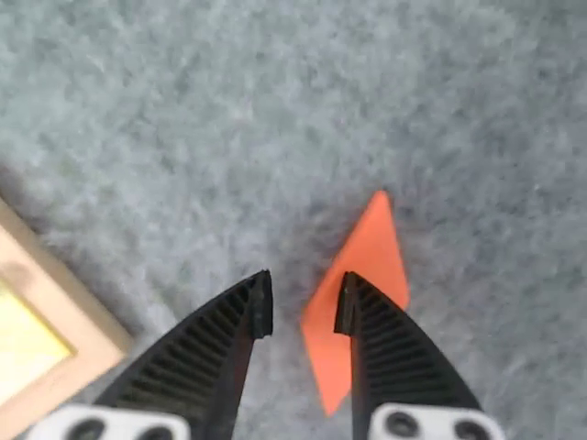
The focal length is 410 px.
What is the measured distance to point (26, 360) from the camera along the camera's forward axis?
0.12 meters

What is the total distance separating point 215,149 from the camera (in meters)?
0.12

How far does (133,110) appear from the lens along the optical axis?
115 millimetres

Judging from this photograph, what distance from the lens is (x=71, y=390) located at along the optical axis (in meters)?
0.12

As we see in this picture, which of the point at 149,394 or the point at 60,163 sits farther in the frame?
the point at 60,163

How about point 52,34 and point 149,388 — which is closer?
point 149,388

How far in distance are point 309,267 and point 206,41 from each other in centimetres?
7.1

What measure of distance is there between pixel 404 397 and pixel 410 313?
2.18 inches

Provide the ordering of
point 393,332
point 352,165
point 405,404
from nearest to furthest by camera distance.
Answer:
point 405,404
point 393,332
point 352,165

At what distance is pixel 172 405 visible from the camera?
0.08 metres

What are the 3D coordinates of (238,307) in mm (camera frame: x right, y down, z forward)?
(-17, 24, 112)

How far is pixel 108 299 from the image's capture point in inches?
4.99

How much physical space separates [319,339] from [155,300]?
52mm

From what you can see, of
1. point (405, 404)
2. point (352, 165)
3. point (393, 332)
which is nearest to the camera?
point (405, 404)

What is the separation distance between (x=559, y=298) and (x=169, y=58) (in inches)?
5.60

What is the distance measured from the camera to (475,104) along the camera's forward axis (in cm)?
12.1

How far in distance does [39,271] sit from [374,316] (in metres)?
0.09

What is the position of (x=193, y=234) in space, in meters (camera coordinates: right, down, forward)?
(-0.032, 0.004, 0.124)

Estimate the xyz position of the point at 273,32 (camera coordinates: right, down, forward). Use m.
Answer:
(-0.008, -0.051, 0.113)

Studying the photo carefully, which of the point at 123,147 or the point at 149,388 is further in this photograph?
the point at 123,147

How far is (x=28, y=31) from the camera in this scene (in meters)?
0.11

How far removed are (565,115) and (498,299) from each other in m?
0.06

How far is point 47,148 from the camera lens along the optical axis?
4.57 inches
